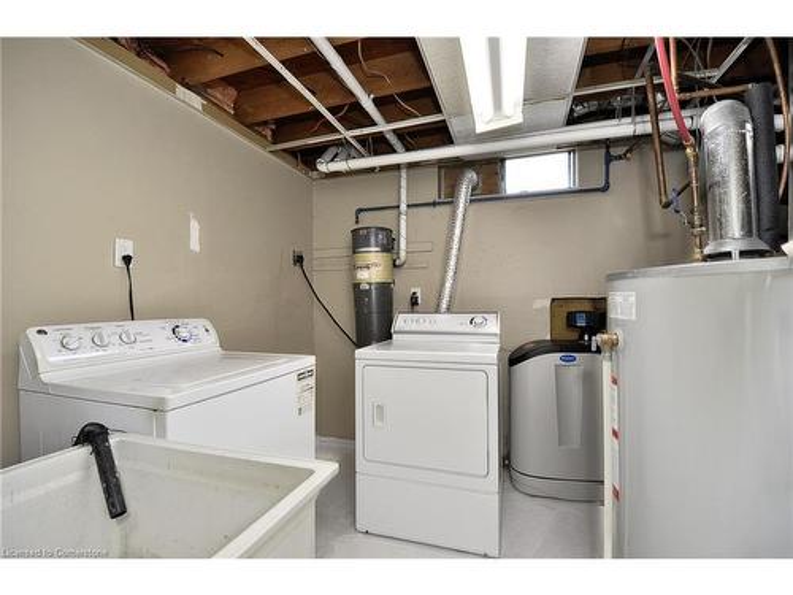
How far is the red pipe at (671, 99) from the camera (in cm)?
114.1
